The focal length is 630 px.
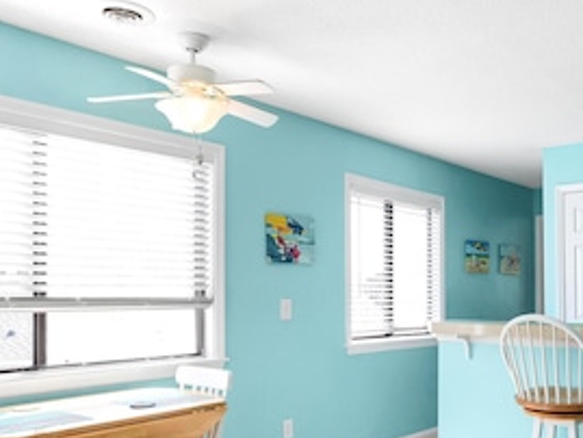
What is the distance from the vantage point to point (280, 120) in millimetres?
4114

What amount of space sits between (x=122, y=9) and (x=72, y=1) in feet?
0.60

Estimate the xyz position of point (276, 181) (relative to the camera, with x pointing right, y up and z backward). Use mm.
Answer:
(-62, 217, -4055)

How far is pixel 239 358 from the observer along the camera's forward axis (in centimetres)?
376

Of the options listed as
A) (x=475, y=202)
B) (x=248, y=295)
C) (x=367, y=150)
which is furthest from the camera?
(x=475, y=202)

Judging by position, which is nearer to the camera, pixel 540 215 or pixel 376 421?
pixel 376 421

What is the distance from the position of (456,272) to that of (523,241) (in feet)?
4.48

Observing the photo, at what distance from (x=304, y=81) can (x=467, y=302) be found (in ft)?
9.52

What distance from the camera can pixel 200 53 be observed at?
10.8ft

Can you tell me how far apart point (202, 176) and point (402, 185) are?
1.81m

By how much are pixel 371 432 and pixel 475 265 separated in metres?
1.99

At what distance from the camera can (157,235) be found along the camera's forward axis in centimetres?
357

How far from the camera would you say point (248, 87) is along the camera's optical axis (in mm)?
2680

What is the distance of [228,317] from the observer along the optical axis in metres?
3.73

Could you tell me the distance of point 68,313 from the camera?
3232mm

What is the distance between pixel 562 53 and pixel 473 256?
2.90 meters

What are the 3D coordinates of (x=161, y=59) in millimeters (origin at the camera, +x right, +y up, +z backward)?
(-604, 767, -3443)

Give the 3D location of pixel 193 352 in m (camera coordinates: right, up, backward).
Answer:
(-0.53, -0.77, -3.67)

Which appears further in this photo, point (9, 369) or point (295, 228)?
point (295, 228)

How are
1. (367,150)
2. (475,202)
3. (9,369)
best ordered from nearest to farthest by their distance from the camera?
(9,369) < (367,150) < (475,202)

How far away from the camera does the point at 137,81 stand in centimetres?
353

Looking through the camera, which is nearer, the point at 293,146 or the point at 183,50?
the point at 183,50

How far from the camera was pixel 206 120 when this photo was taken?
2.79 m
